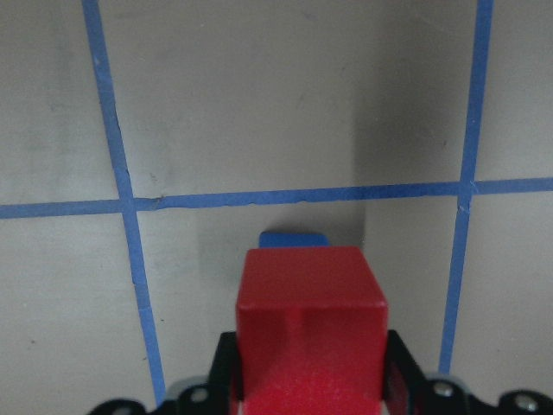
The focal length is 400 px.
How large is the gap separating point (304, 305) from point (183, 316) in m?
0.208

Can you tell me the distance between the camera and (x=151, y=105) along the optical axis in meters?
0.259

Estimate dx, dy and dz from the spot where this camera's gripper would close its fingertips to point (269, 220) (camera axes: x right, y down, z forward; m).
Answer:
(-0.018, -0.048, 0.127)

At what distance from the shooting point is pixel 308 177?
0.910 feet

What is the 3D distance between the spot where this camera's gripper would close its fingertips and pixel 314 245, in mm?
125

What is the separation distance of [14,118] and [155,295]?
0.504 ft

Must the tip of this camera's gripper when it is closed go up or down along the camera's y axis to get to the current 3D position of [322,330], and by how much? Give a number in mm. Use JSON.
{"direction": "up", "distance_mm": 18}

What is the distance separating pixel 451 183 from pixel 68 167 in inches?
10.35

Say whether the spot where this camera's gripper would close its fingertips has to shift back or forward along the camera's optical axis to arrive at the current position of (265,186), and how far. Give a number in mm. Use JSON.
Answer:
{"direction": "forward", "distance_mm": 118}

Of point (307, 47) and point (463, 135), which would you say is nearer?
point (307, 47)

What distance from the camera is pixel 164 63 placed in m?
0.251

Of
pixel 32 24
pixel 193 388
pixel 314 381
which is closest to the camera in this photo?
pixel 193 388

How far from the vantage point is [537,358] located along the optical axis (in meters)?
0.334

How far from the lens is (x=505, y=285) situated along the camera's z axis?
1.015 ft

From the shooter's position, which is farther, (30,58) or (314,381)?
(30,58)

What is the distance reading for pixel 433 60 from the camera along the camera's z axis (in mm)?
254

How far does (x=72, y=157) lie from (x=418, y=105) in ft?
0.762

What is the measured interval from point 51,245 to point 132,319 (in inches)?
3.19

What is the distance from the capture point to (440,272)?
30.4cm

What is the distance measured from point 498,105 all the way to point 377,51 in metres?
0.089

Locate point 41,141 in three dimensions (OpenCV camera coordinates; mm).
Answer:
(-157, -44, 265)

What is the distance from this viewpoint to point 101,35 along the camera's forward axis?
244 millimetres

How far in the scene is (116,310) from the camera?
0.309 m

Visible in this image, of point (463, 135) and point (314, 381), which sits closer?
point (314, 381)

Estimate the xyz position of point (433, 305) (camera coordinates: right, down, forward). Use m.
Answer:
(0.121, 0.077, 0.314)

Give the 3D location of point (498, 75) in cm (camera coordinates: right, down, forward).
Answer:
(14.1, -8.5, 25.8)

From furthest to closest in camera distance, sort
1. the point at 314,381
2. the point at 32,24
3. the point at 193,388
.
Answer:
the point at 32,24, the point at 314,381, the point at 193,388
